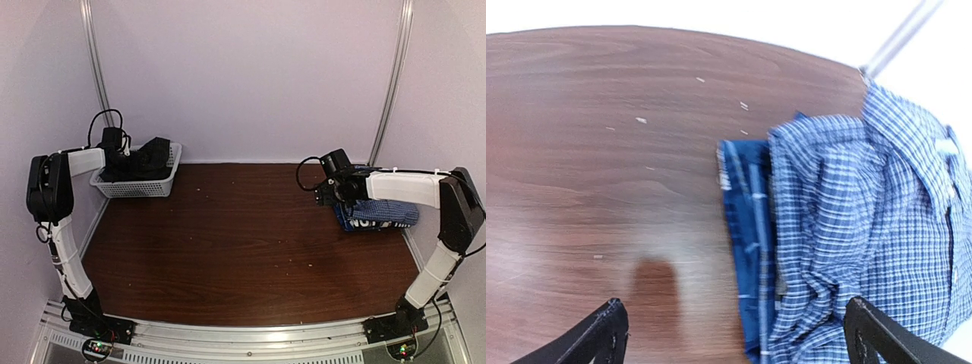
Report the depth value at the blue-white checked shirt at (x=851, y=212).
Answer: 145mm
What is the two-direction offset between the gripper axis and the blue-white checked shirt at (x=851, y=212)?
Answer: right 70mm / up 11mm
